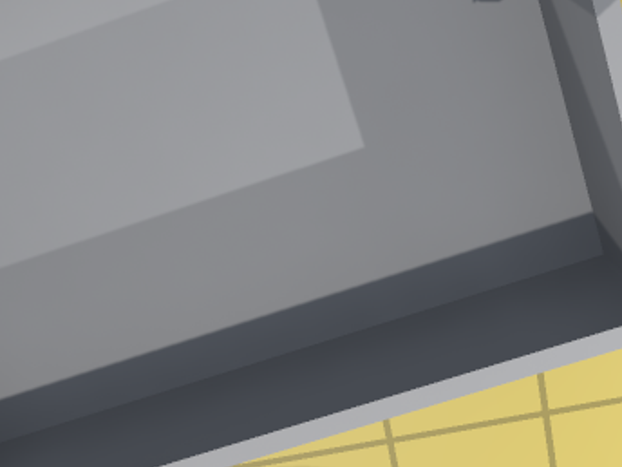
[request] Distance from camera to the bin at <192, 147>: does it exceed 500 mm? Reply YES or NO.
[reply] NO
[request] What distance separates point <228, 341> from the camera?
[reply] 306 mm
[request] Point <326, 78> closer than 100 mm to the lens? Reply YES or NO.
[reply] NO
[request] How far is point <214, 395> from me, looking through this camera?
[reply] 294 mm
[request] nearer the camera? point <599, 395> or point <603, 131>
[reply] point <603, 131>
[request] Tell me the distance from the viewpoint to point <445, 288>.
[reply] 301 mm
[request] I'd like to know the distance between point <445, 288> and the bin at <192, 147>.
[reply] 102 mm
